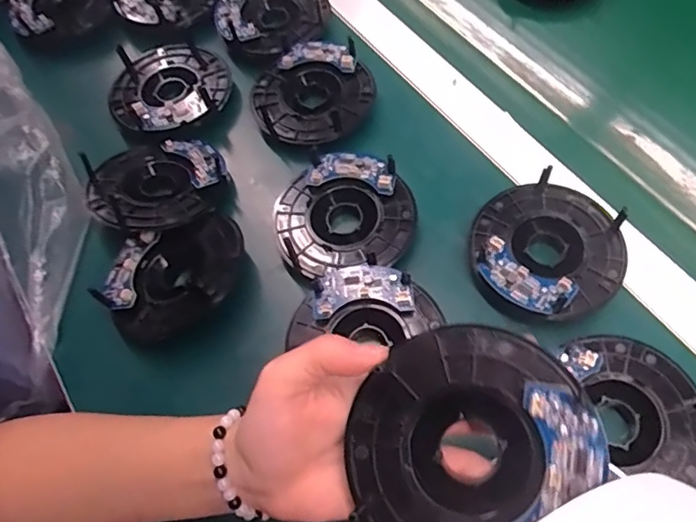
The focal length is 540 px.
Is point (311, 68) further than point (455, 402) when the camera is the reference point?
Yes

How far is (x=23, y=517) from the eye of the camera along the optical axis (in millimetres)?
307

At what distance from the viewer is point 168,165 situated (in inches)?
17.04

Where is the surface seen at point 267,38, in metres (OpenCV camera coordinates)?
(-0.070, -0.195, 0.480)

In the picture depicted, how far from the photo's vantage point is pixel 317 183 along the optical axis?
1.312 feet

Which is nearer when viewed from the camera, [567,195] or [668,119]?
[567,195]

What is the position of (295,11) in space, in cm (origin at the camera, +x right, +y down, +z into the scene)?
(-4.8, -23.3, 50.8)

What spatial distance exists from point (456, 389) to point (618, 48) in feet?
3.322

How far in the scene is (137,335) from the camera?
0.369 m

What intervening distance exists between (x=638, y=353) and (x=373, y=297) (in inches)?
6.53

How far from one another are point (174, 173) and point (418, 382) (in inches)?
11.25

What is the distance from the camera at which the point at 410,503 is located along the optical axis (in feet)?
0.725

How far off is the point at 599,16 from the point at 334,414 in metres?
0.997

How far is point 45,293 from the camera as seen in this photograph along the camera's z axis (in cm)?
39.8

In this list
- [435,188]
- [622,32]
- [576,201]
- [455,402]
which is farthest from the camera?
[622,32]

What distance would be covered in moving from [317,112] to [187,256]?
15.8 centimetres

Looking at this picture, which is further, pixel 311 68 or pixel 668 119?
pixel 668 119

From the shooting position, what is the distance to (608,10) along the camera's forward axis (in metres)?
0.956

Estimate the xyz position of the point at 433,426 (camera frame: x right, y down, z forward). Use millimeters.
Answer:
(36, 69, 225)

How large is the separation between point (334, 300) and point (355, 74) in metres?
0.211

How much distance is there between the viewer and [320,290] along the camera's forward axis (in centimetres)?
35.7

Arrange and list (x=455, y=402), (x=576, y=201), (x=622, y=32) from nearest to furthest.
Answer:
(x=455, y=402), (x=576, y=201), (x=622, y=32)

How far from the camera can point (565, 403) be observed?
208 millimetres
